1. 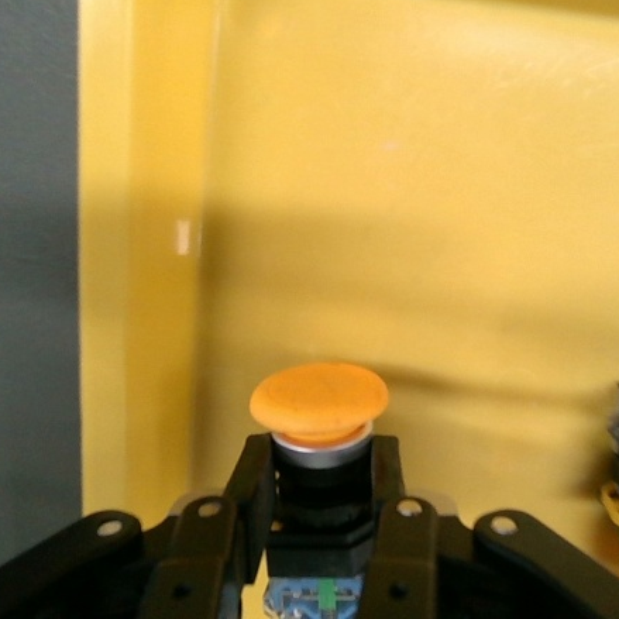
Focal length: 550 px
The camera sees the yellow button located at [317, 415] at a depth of fifteen centimetres.
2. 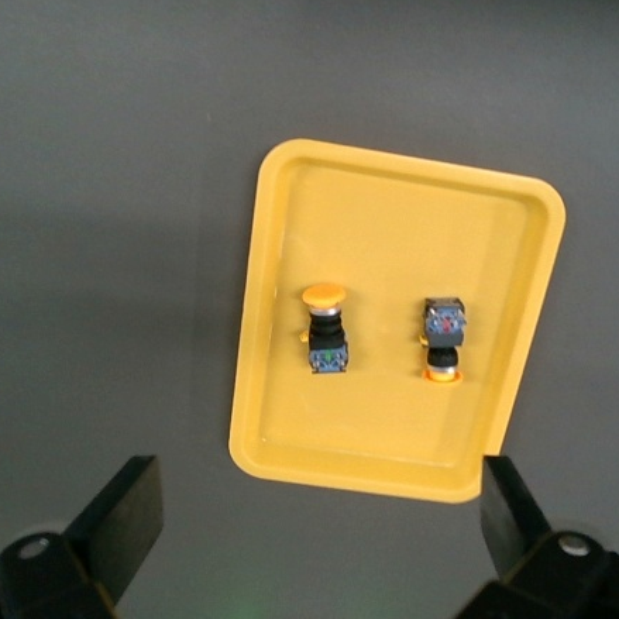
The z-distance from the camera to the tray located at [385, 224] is fifty centimetres.
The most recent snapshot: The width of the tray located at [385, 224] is twenty-seven centimetres.
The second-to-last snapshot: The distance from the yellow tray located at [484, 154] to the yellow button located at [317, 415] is nine centimetres.
